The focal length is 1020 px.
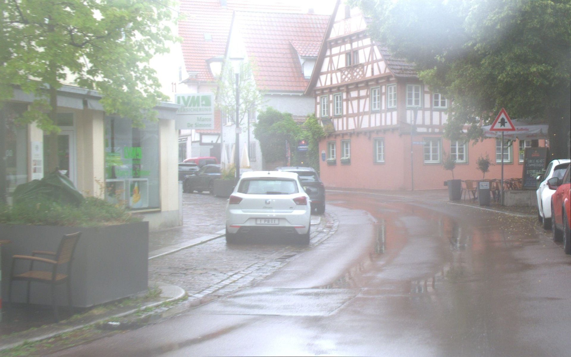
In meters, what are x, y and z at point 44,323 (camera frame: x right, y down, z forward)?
(-2.38, 1.47, 10.14)

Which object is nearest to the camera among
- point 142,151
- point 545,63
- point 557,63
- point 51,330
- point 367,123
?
point 51,330

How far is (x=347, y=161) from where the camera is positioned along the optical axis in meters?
54.6

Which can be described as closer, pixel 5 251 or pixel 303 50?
pixel 5 251

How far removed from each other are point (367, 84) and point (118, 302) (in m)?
41.6

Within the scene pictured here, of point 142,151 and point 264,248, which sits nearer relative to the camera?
point 264,248

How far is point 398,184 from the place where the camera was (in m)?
49.7

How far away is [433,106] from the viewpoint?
49.2 m

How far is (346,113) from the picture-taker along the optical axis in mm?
54300

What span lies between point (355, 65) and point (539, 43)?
2834 cm

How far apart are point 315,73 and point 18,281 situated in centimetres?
5552

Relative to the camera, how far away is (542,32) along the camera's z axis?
82.4 ft

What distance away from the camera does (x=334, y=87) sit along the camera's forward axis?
55.5 meters

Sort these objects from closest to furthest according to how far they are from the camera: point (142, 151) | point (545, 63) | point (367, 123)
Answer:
1. point (142, 151)
2. point (545, 63)
3. point (367, 123)

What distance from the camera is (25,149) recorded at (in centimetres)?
1831

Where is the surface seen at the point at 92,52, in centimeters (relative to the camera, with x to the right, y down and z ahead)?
(-225, -143, 1202)

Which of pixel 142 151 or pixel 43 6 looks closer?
pixel 43 6

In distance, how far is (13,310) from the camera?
9978 millimetres

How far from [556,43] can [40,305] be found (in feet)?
63.5

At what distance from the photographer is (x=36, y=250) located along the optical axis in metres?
10.4

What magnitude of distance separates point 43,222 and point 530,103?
989 inches

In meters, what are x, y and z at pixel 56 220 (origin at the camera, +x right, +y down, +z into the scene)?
(-2.41, 0.48, 10.81)

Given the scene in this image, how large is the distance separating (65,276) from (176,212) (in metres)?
14.0
